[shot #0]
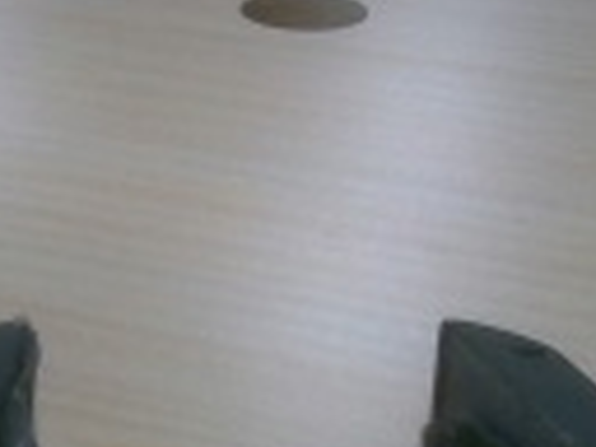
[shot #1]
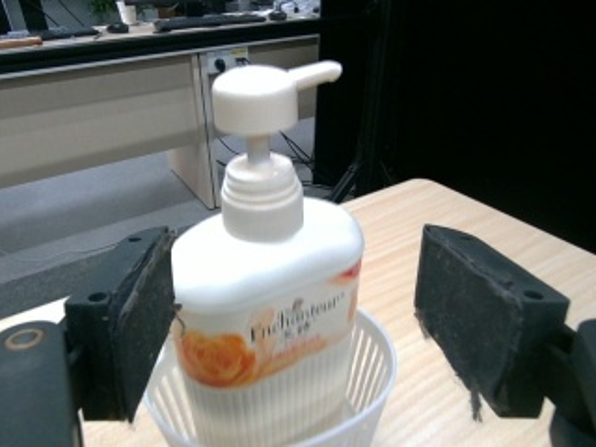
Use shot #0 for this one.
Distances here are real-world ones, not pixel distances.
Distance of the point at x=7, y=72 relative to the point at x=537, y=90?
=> 178 mm
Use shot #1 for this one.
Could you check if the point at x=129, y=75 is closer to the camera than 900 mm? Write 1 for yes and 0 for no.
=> 0
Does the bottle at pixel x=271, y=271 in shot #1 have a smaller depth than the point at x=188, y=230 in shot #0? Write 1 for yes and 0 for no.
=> 1
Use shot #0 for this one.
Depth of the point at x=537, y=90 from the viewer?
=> 351 mm
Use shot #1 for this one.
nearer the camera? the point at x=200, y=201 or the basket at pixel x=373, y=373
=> The basket at pixel x=373, y=373
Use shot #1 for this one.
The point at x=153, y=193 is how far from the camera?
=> 1951 mm
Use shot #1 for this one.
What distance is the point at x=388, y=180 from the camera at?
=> 1490 mm
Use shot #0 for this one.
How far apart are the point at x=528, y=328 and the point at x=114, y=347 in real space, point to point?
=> 92 mm
